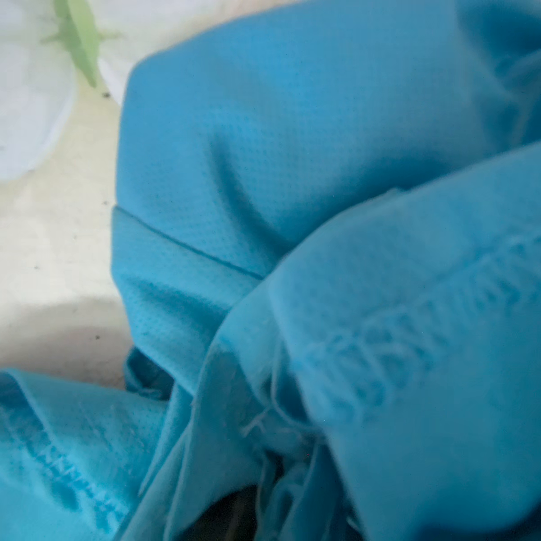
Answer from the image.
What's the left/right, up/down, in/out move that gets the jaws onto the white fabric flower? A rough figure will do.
left: 8 cm, then up: 10 cm, then forward: 3 cm
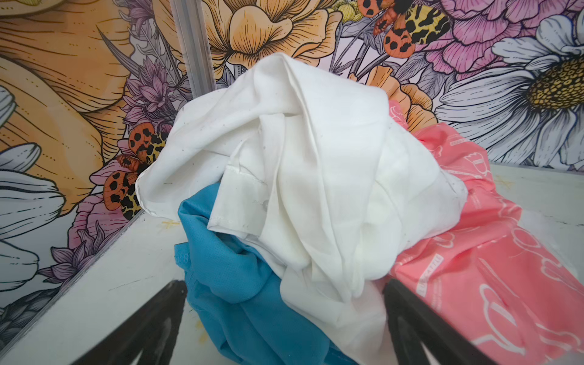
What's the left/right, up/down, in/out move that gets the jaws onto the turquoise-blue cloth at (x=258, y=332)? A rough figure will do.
left: 2 cm, then down: 7 cm, then forward: 2 cm
